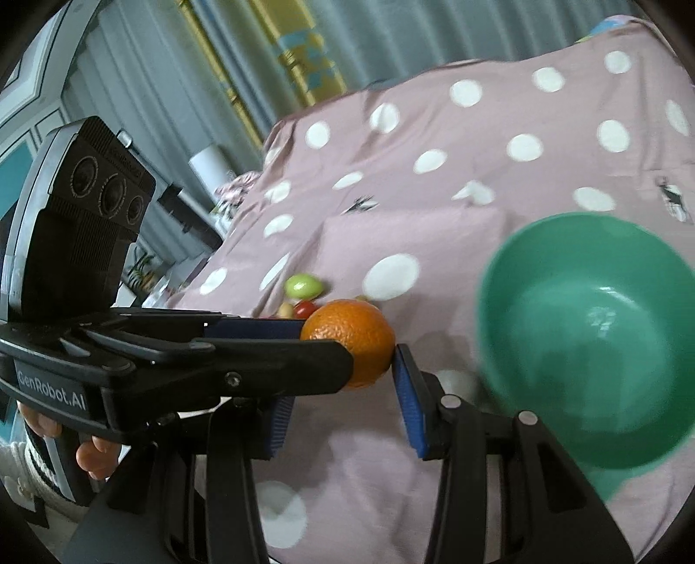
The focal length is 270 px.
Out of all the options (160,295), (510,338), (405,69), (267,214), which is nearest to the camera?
(510,338)

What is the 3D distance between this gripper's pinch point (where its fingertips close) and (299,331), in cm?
2.9

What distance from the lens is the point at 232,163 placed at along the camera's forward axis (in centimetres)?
120.5

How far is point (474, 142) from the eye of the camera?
43.7 centimetres

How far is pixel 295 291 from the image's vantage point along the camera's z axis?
337mm

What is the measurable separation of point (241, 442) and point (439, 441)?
2.16 inches

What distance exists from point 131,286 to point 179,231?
68.2 centimetres

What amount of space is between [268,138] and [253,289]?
50.4 centimetres

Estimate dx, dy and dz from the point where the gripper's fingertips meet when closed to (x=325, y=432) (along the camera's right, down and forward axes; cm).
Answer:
(-1.9, 7.9, 5.4)

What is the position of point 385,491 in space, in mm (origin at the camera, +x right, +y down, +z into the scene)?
(25, 141, 138)

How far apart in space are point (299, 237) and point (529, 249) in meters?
0.373

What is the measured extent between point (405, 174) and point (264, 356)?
513mm

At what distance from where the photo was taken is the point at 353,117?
1.826ft

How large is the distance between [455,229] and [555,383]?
21.5 cm

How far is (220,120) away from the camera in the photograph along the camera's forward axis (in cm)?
105.1

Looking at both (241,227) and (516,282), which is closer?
(516,282)

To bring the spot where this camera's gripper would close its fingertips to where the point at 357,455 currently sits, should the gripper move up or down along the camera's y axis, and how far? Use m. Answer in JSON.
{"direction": "down", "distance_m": 0.084}

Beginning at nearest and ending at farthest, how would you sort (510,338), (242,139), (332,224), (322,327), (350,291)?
(322,327), (510,338), (350,291), (332,224), (242,139)

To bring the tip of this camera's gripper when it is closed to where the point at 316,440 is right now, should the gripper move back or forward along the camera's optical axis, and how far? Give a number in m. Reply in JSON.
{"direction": "forward", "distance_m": 0.056}

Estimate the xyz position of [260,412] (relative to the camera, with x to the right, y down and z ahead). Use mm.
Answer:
(-28, 41, 74)

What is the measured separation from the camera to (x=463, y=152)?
1.463 feet

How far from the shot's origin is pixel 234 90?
0.882 m

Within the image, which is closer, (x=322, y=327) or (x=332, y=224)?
(x=322, y=327)

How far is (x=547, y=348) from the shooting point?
0.171m

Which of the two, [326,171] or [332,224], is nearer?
[332,224]

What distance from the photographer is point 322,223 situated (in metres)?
0.429

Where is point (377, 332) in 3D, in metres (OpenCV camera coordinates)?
(0.012, 0.020, 0.109)
